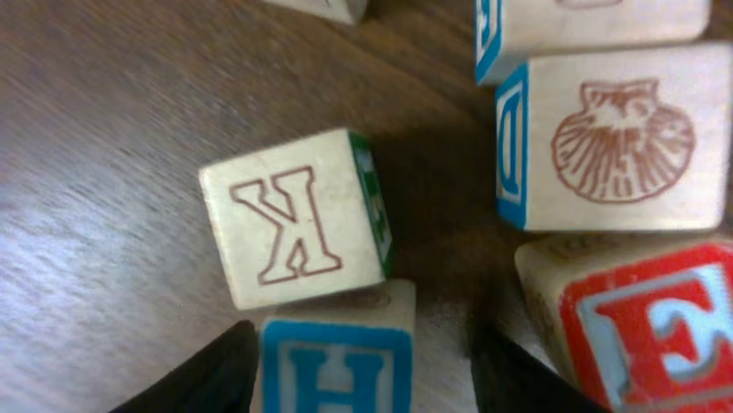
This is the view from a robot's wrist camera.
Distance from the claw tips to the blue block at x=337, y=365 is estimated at 24 mm.
